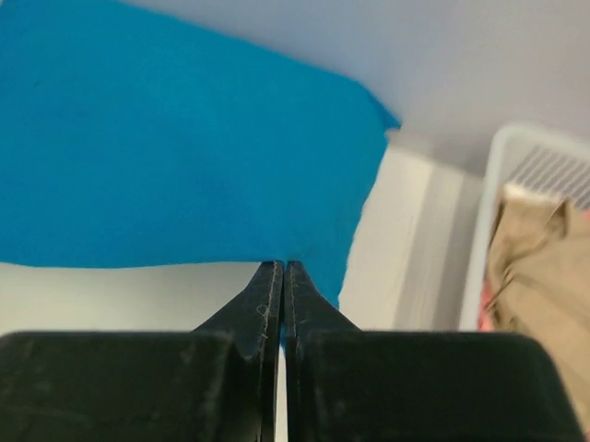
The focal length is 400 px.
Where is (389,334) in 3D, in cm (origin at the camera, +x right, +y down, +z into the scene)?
(0.8, 1.0, 3.5)

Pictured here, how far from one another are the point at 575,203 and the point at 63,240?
22.30 inches

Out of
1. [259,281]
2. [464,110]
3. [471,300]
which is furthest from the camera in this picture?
[464,110]

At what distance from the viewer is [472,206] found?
506 mm

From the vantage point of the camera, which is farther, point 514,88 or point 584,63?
point 514,88

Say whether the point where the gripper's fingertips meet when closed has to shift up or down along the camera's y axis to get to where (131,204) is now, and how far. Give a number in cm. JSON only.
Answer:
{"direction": "up", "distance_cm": 3.4}

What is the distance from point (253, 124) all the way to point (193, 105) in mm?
71

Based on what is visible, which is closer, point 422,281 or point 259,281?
point 259,281

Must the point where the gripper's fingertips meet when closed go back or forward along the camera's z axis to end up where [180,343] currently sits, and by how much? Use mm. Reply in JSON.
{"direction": "back", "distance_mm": 116}

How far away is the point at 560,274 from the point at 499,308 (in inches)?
2.47

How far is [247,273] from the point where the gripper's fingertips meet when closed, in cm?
28.2

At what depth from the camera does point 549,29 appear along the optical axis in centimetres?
37.2

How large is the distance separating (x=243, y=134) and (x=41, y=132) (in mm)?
219

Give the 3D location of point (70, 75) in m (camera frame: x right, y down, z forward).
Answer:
(-0.258, -0.168, 0.452)

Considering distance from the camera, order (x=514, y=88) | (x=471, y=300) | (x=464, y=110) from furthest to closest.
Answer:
(x=464, y=110) > (x=514, y=88) > (x=471, y=300)

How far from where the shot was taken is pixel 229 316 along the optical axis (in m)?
0.089

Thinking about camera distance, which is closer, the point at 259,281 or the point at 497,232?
the point at 259,281

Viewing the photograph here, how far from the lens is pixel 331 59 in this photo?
48.0cm

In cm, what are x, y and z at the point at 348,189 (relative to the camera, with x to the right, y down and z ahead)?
(6.2, -3.7, 45.9)

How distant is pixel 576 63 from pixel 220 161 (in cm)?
36.7

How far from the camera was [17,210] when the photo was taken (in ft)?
1.307

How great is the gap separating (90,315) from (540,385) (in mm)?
429

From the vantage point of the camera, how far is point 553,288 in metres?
0.356

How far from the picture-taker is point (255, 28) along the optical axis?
0.477m

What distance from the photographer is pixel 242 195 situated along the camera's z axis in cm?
41.5

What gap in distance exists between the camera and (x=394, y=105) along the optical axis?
0.506 meters

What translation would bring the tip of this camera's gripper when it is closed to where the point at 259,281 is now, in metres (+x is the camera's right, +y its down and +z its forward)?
(-0.006, 0.000, -0.034)
